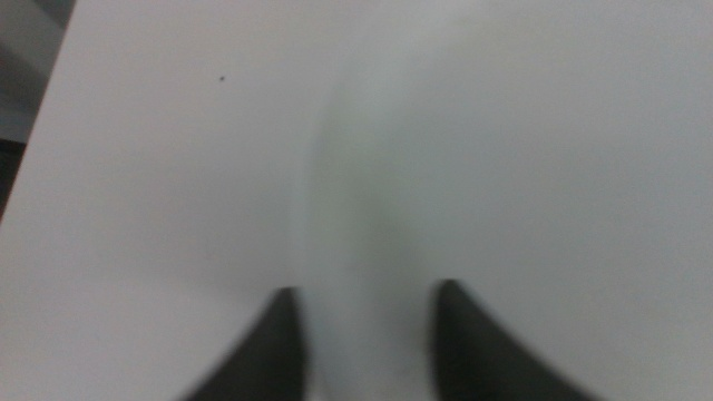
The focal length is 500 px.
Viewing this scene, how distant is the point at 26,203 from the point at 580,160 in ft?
0.514

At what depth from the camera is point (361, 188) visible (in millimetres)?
141

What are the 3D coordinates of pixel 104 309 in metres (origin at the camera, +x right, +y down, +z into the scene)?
(-0.067, 0.029, 0.134)

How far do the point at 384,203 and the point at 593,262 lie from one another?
58mm

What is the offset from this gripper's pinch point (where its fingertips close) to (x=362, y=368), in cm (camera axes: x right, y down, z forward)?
(-0.2, 1.1, 0.8)

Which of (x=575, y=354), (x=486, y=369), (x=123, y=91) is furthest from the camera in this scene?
(x=123, y=91)

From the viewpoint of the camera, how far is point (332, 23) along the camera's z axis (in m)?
0.158

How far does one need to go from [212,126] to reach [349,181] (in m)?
0.044

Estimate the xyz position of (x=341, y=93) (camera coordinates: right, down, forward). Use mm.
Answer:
(-4, -32, 150)

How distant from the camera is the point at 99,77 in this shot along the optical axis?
0.154 m

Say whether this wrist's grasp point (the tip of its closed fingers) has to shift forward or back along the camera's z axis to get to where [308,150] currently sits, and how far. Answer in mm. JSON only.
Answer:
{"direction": "forward", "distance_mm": 25}

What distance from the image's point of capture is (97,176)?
145mm

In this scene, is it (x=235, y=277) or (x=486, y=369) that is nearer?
(x=486, y=369)

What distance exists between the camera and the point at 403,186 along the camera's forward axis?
0.141m

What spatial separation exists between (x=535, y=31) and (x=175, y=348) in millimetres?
139

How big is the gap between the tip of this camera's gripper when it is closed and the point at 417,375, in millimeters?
18

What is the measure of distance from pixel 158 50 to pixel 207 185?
48mm

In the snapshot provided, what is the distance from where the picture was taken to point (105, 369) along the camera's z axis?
13.0 cm

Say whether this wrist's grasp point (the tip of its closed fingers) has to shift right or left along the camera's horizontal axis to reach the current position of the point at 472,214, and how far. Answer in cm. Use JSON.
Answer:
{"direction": "right", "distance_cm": 2.8}

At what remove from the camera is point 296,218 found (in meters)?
0.139

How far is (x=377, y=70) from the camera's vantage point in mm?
152

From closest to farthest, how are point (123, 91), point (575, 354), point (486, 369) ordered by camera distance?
point (486, 369) → point (575, 354) → point (123, 91)

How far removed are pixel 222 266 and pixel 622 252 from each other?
0.108 metres

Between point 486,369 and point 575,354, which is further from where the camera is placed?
point 575,354

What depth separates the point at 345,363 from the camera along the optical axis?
5.05 inches

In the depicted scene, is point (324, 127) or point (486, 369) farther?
point (324, 127)

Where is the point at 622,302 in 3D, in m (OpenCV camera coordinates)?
(0.070, 0.027, 0.133)
